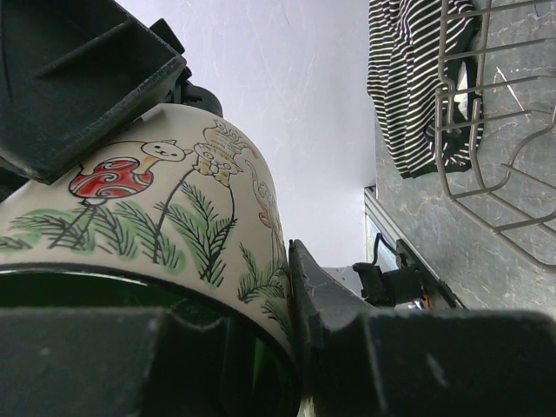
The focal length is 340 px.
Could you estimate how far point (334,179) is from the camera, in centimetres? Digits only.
85.9

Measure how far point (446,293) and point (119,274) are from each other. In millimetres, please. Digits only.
577

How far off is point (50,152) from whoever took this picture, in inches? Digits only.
3.2

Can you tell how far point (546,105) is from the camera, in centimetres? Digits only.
29.5

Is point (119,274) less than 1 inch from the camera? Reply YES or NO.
NO

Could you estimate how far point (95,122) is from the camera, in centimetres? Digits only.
9.5

